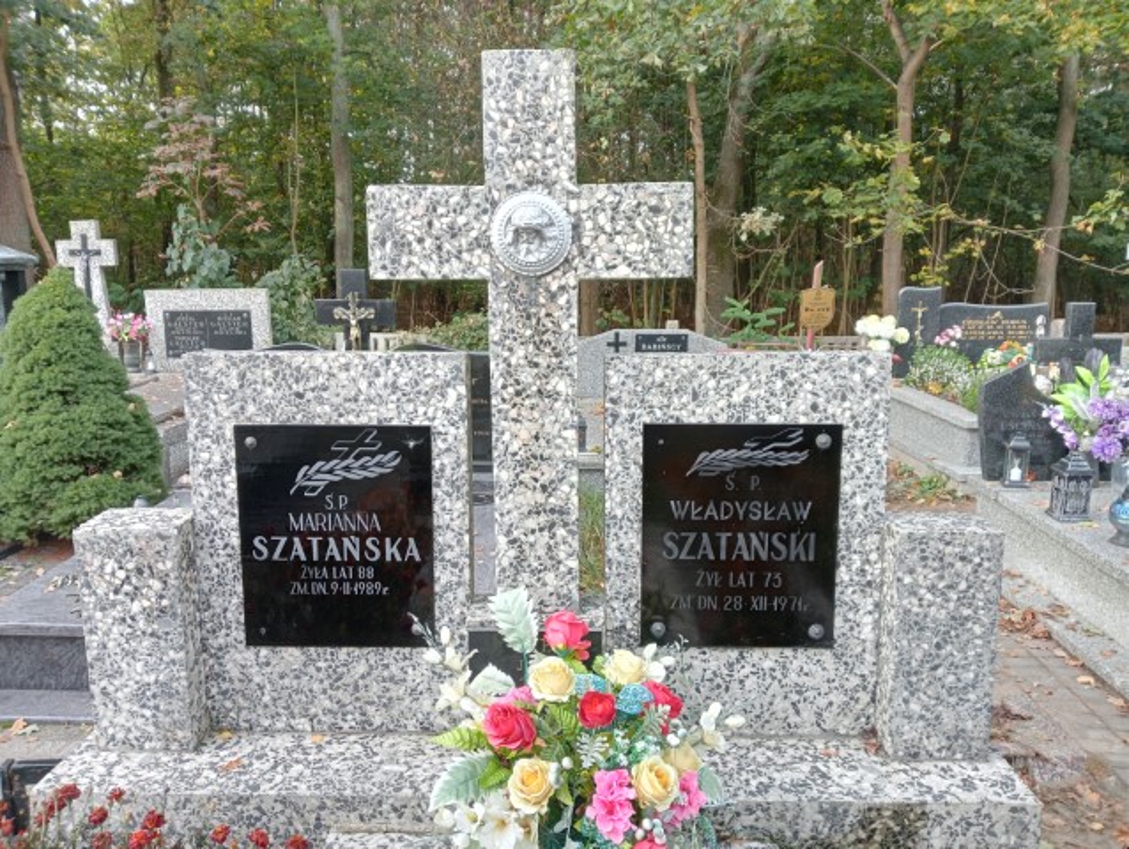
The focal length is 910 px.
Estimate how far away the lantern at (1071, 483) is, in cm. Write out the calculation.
Opposite edges: (1079, 451), (1067, 523)
Physical size ≈ 32.4 cm
Size in pixels = sqrt((1079 - 1067)^2 + (523 - 451)^2) = 73 px
Distance from the camera = focal length * physical size / size in pixels = 910 * 32.4 / 73 = 403.9 cm
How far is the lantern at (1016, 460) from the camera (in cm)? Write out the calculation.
Opposite edges: (1018, 433), (1016, 488)
Physical size ≈ 28.1 cm
Size in pixels = sqrt((1018 - 1016)^2 + (488 - 433)^2) = 55 px
Distance from the camera = focal length * physical size / size in pixels = 910 * 28.1 / 55 = 464.9 cm
